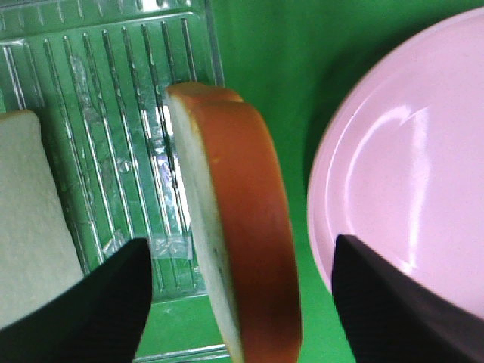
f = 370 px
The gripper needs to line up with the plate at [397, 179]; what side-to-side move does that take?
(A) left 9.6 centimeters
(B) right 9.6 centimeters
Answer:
(B)
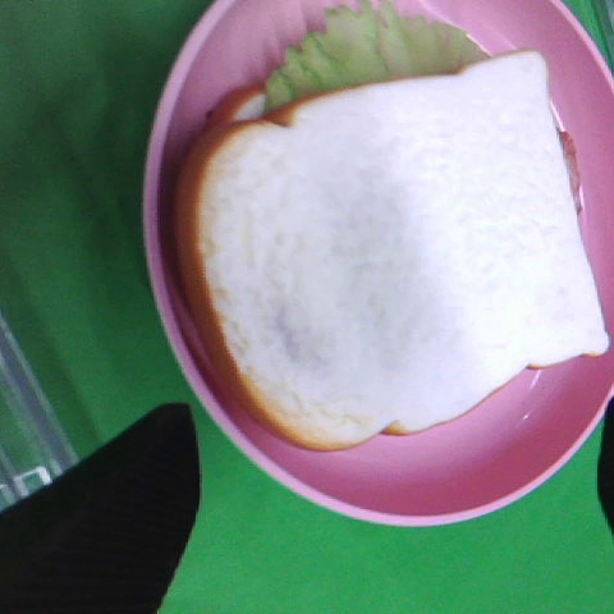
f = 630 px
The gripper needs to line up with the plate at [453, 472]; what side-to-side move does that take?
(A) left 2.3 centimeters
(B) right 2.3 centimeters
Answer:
(B)
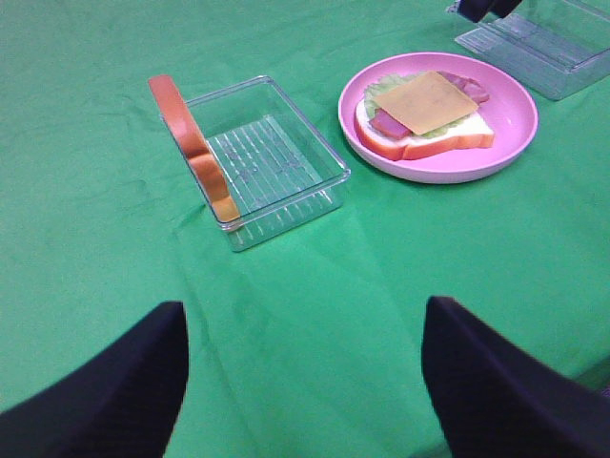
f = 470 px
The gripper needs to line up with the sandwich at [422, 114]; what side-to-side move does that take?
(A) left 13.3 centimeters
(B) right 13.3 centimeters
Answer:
(B)
